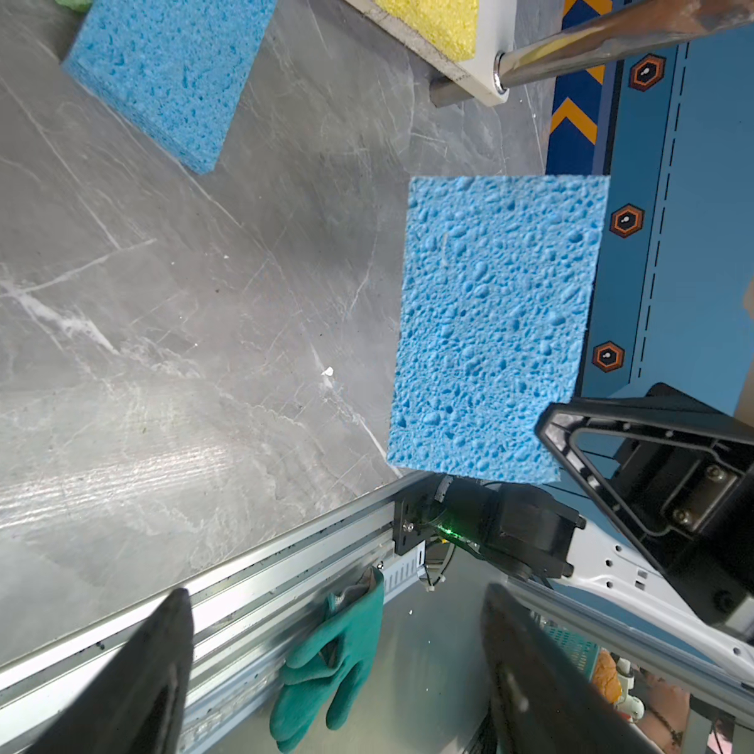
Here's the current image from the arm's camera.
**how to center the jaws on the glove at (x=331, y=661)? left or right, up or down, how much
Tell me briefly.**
Correction is 4 mm to the left and 292 mm down.

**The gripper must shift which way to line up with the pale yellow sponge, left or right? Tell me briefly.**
From what I can see, right.

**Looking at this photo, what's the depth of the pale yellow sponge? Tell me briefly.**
273 mm from the camera.

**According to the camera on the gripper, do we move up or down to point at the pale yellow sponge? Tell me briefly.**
I'd say up.

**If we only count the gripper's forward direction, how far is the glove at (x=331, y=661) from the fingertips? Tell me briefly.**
Approx. 163 mm.

